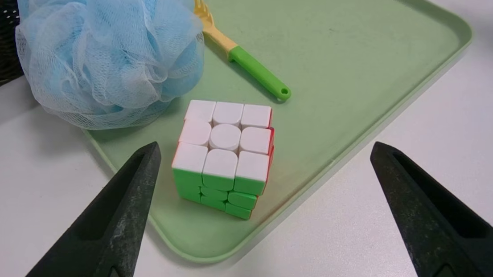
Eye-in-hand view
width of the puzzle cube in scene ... 6cm
